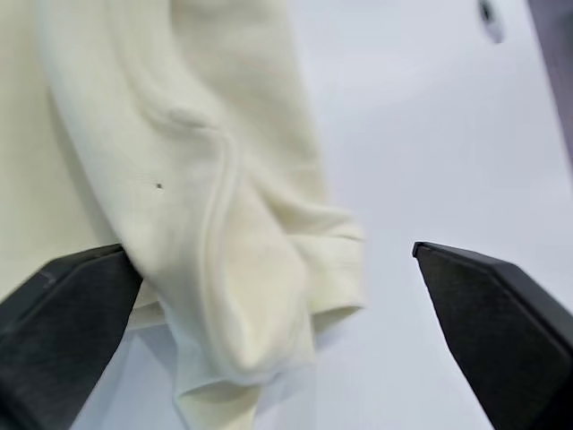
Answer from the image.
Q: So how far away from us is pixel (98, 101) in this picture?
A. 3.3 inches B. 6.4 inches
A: A. 3.3 inches
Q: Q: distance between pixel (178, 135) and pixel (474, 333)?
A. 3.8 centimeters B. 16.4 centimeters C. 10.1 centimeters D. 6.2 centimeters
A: C. 10.1 centimeters
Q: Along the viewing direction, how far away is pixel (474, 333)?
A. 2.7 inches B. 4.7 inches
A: A. 2.7 inches
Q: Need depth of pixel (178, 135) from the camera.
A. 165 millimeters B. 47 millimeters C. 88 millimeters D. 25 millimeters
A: C. 88 millimeters
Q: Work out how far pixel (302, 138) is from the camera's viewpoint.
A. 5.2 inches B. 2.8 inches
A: A. 5.2 inches
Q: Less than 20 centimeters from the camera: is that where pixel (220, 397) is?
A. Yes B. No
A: A. Yes
